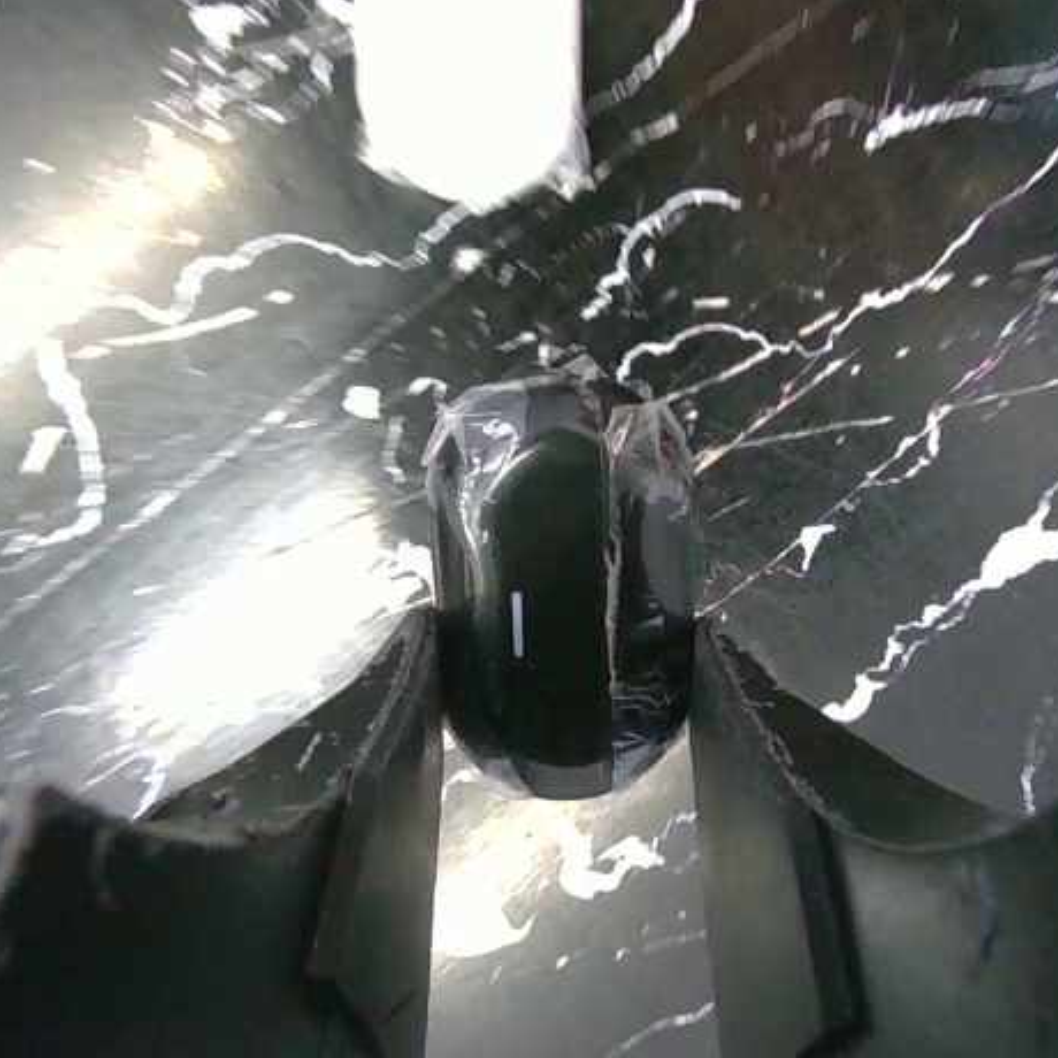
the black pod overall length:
6.3 centimeters
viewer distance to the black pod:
12.4 centimeters
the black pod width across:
3.9 centimeters
